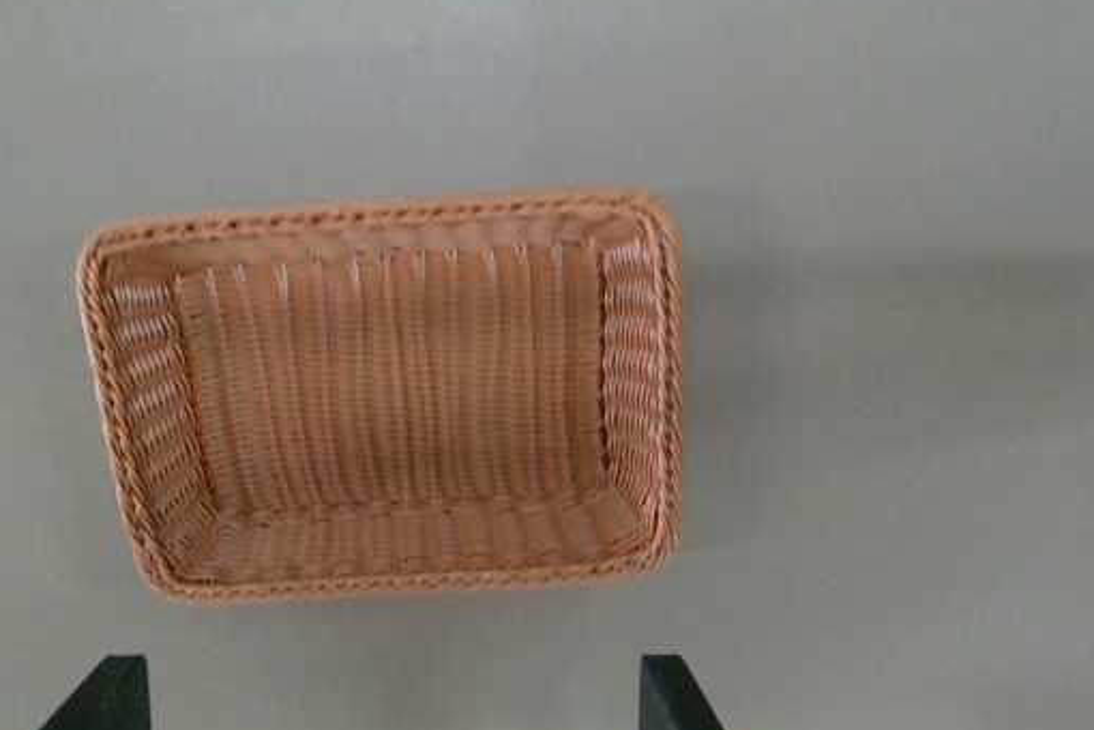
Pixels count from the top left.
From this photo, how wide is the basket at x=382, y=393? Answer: About 0.239 m.
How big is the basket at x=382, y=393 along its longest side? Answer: About 0.338 m.
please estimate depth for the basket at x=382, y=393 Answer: About 0.545 m.
